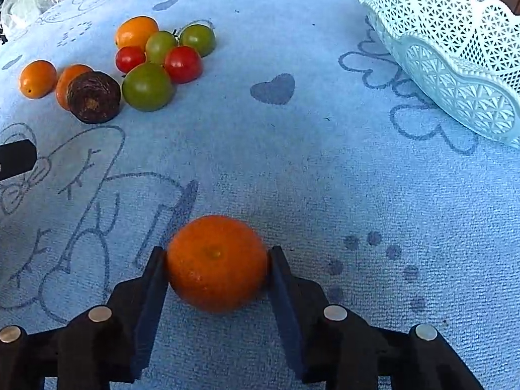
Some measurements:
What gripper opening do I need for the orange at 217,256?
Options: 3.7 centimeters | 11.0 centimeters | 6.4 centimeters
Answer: 3.7 centimeters
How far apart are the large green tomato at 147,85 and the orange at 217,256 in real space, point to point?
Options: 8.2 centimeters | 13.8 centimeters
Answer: 13.8 centimeters
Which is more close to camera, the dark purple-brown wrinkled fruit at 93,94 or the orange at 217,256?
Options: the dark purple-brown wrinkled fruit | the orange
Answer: the orange
